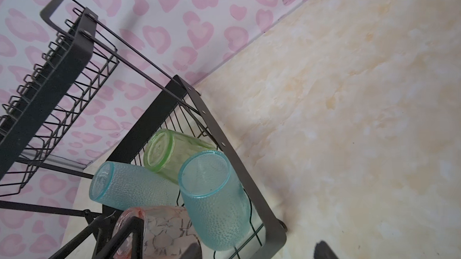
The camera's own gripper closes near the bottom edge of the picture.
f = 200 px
**distance left right from fingers to the dish rack at 83,58?**
Left 17.9 centimeters

**find the forward offset of the dish rack at 83,58 from the fingertips along the approach axis**
15.8 centimeters

